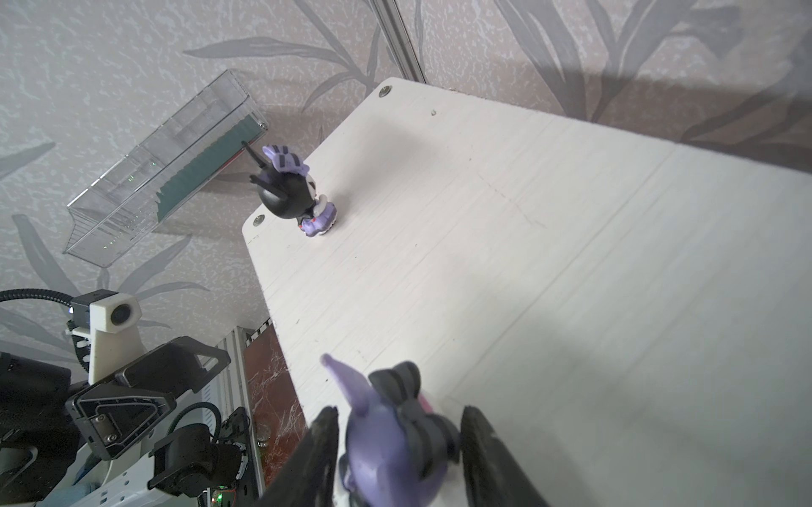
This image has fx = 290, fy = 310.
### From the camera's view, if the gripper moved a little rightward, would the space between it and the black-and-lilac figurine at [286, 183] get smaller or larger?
larger

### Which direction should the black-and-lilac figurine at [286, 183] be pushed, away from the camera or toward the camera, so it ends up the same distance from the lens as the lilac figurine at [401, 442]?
toward the camera

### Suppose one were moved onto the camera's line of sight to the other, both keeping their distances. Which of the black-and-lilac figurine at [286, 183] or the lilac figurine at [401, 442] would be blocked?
the black-and-lilac figurine

